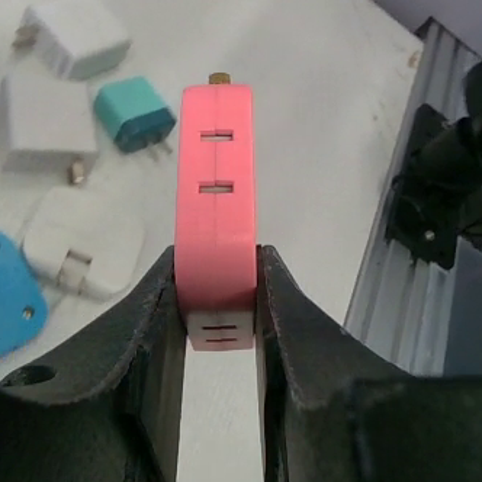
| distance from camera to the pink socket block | 0.118 meters |
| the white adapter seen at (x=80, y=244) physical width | 0.065 meters |
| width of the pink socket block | 0.016 meters |
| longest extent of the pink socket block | 0.062 meters |
